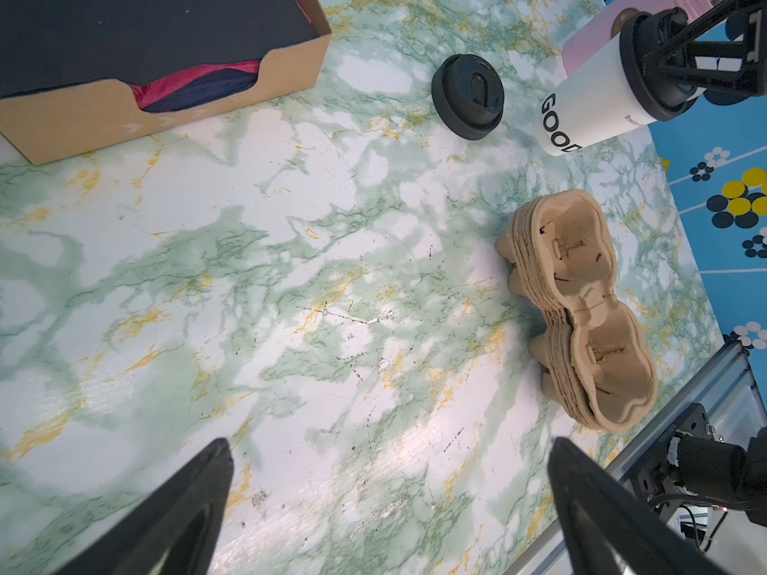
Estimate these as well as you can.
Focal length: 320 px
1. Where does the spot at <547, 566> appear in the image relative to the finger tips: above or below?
below
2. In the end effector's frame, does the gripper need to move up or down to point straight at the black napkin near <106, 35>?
up
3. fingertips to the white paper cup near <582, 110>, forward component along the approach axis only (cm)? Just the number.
28.4
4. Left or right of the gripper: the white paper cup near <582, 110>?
right
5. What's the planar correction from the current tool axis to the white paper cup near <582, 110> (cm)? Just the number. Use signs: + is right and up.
(+19.2, +7.7)
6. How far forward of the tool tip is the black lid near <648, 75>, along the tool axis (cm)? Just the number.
23.8
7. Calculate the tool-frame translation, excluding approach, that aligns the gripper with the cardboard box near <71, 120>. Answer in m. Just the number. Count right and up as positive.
(-0.177, +0.077)
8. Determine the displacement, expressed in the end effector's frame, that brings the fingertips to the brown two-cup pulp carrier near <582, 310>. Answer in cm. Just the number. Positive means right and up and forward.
(+18.7, -8.1, +19.5)
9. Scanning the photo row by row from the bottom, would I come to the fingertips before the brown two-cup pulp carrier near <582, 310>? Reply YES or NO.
YES
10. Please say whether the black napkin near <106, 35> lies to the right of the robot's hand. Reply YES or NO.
NO
